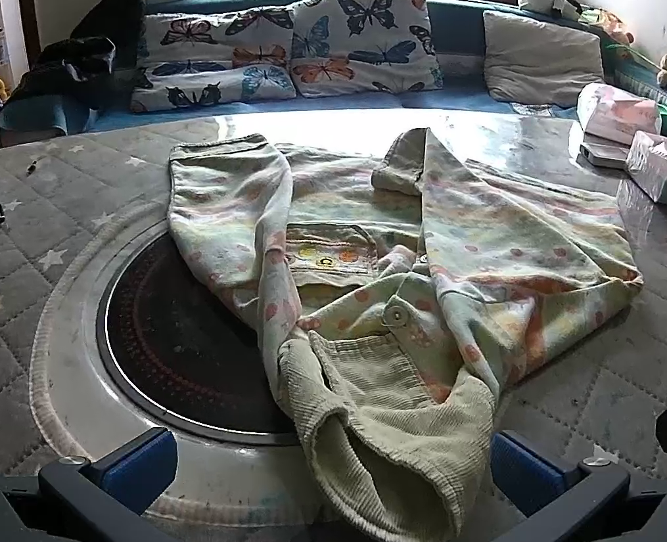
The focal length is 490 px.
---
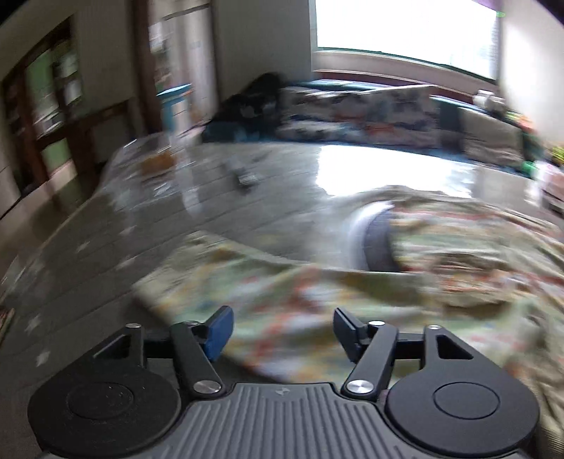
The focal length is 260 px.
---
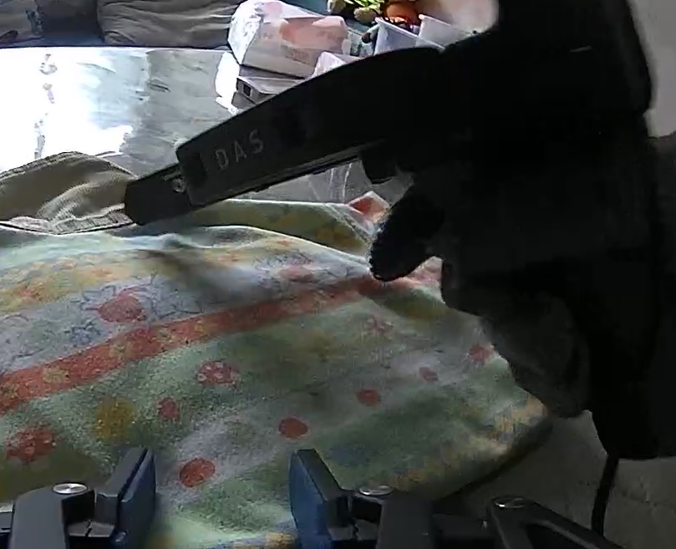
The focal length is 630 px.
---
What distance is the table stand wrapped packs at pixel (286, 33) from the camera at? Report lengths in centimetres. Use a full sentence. The estimated depth of the table stand wrapped packs at pixel (286, 33) from the camera is 60.6cm.
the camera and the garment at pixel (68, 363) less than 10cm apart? no
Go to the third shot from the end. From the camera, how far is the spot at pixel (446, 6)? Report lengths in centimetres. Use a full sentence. Seen from the camera, the spot at pixel (446, 6) lies at a depth of 182.0cm.
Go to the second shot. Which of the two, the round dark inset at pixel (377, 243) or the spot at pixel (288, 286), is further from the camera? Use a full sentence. Measured from the camera, the farther of the round dark inset at pixel (377, 243) and the spot at pixel (288, 286) is the round dark inset at pixel (377, 243).
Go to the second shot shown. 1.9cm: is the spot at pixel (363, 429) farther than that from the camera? yes
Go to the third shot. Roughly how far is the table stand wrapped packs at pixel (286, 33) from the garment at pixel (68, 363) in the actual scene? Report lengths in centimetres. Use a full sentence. The vector from the table stand wrapped packs at pixel (286, 33) to the garment at pixel (68, 363) has a length of 51.8cm.
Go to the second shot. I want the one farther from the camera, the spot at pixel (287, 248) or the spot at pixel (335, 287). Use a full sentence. Looking at the spot at pixel (287, 248) and the spot at pixel (335, 287), the one further back is the spot at pixel (287, 248).
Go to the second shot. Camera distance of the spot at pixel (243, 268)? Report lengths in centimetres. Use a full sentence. The camera is separated from the spot at pixel (243, 268) by 24.6cm.
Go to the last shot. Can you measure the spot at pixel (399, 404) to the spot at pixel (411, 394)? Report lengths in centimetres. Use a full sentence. Between the spot at pixel (399, 404) and the spot at pixel (411, 394), the distance is 0.7cm.
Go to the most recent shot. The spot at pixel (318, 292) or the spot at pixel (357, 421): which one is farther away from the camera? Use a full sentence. Of the two, the spot at pixel (318, 292) and the spot at pixel (357, 421), the farther is the spot at pixel (318, 292).
